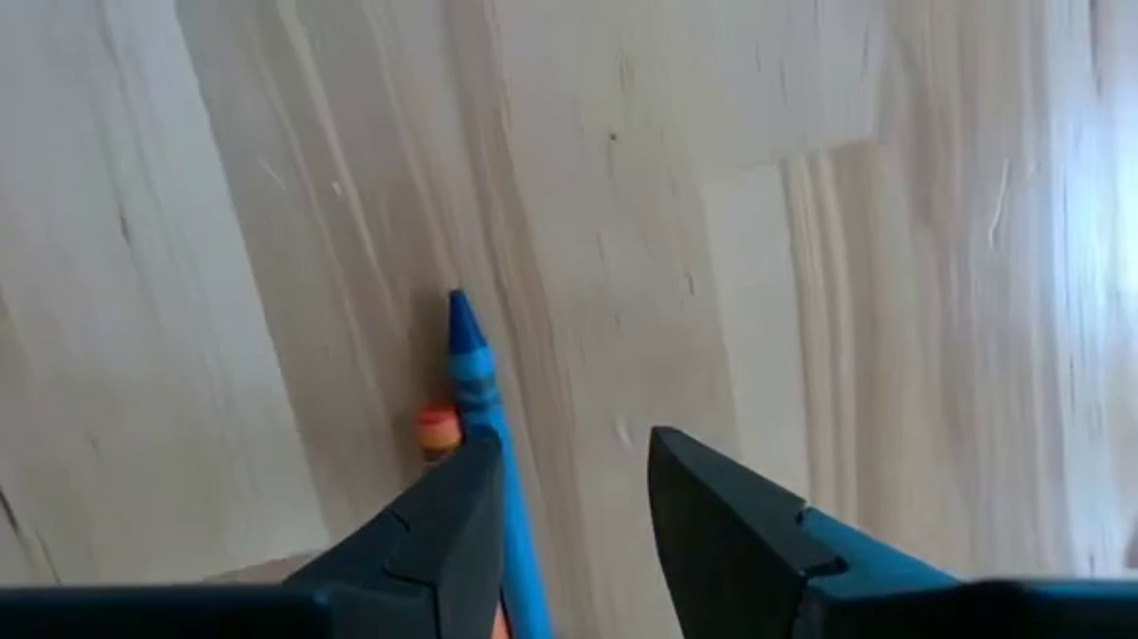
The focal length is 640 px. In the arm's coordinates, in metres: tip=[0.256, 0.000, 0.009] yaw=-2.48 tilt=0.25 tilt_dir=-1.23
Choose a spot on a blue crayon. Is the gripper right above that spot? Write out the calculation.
Blue crayon: at (472, 365)
Spot straight below the gripper: (569, 421)
Offset right in the image ≈ -0.020 m
Offset up in the image ≈ 0.013 m
Image right, in the arm's axes = (cos(yaw), sin(yaw)) = (cos(-2.48), sin(-2.48)) = (-0.789, -0.614)
Image up, in the arm's axes = (-sin(yaw), cos(yaw)) = (0.614, -0.789)
Move = offset right × image right + offset up × image up = -0.020 × (-0.789, -0.614) + 0.013 × (0.614, -0.789) = (0.024, 0.002) m
Goal = tip + move = (0.256, 0.000) + (0.024, 0.002) = (0.280, 0.002) m
Distance to move = √(0.024² + 0.002²) = 0.024 m
Lined up (within 0.02 m)? 0.024 ≥ 0.02, so no
